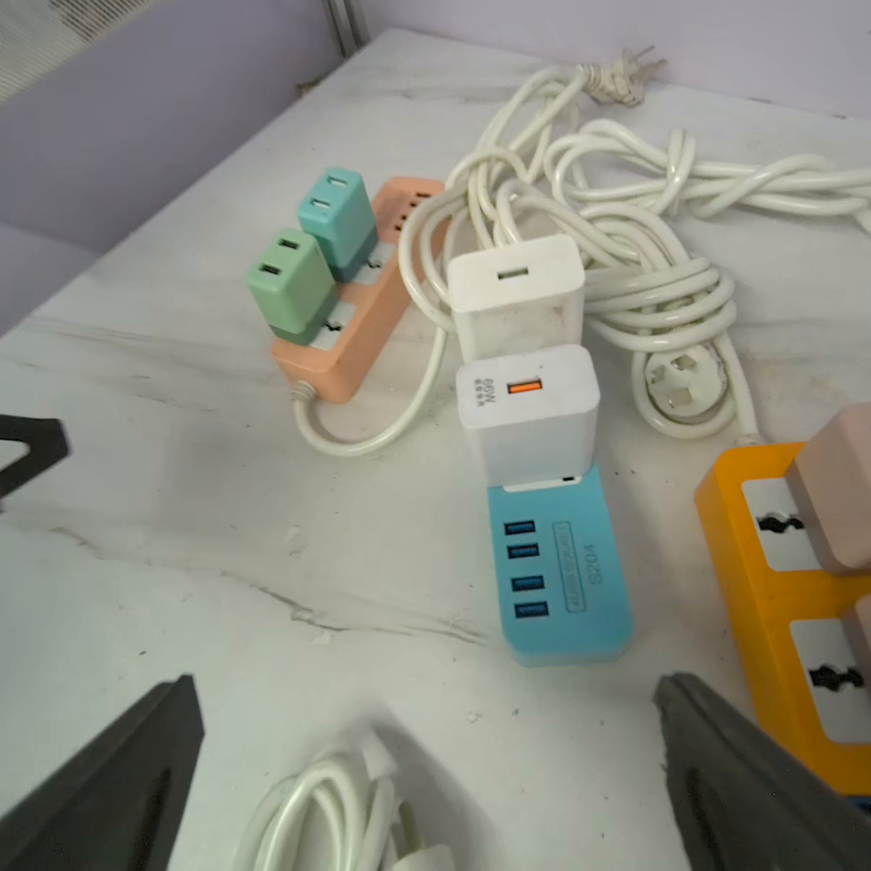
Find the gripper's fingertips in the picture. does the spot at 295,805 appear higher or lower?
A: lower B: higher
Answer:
A: lower
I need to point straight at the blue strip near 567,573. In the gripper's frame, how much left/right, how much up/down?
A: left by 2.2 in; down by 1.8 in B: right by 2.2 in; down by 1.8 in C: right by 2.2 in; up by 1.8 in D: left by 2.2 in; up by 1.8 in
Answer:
B: right by 2.2 in; down by 1.8 in
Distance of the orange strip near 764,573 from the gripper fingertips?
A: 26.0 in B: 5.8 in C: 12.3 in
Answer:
B: 5.8 in
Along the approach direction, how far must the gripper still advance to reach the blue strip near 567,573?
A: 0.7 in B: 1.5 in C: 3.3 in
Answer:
C: 3.3 in
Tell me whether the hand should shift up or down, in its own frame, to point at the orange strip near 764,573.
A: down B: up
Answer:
A: down
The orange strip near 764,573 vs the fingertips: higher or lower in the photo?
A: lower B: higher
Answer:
B: higher
